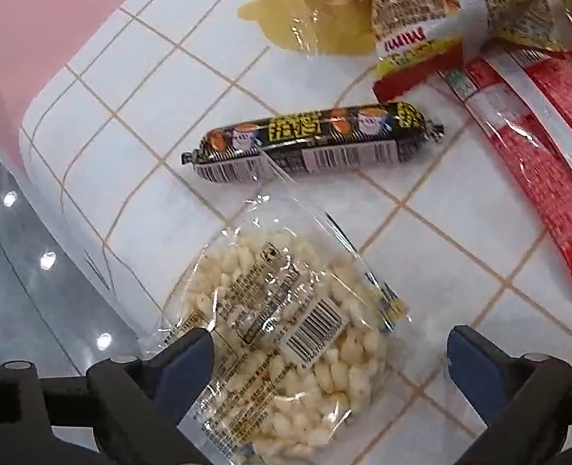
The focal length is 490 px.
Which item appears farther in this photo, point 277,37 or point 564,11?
point 277,37

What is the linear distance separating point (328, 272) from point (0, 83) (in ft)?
0.93

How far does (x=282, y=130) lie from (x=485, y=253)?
8.6cm

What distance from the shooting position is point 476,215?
0.17 m

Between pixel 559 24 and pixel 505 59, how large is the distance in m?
0.04

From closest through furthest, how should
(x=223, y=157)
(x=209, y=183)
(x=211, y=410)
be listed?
(x=211, y=410) → (x=223, y=157) → (x=209, y=183)

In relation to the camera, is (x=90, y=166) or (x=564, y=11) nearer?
(x=564, y=11)

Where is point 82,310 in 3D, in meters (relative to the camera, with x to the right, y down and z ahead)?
(-0.311, 0.118, 0.692)

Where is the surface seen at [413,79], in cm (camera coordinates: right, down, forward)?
(4.7, -5.8, 17.4)

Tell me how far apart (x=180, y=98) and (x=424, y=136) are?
12.0 centimetres

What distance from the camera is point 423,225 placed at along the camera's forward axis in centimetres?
17.2

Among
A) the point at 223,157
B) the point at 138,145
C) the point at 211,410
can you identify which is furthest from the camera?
the point at 138,145

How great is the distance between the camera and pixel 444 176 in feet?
0.57

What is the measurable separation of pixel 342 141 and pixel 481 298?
74 millimetres

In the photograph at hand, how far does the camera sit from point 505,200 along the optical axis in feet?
0.54

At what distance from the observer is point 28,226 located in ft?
2.57

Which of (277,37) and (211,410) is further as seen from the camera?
(277,37)

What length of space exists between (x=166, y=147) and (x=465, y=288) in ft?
0.47

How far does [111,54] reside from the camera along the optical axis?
0.835 feet

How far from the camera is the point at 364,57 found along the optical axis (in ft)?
0.66

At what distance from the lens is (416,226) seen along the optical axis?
0.17 metres

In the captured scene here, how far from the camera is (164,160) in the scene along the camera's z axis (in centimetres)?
21.6

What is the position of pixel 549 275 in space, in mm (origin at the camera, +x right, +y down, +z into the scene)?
(91, 16, 152)
